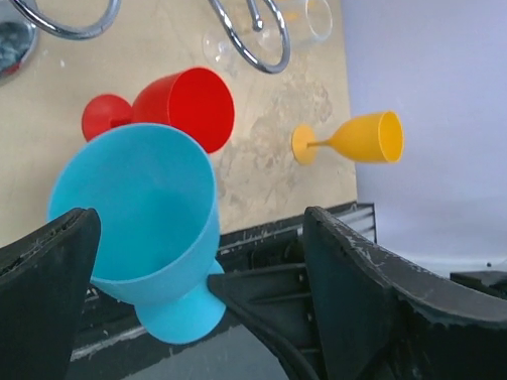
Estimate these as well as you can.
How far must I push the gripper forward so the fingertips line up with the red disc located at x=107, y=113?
0.292 m.

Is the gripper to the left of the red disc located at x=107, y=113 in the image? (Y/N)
N.

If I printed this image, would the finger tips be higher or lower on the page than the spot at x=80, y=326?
Higher.

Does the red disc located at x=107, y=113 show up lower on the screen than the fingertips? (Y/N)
N.

